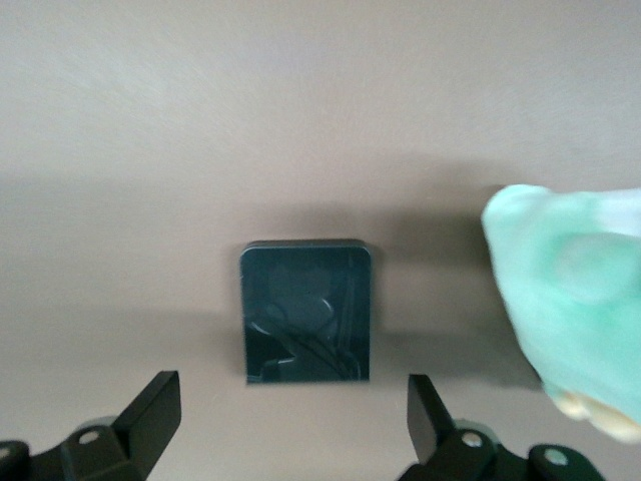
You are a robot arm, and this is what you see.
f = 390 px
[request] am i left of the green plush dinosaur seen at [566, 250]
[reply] Yes.
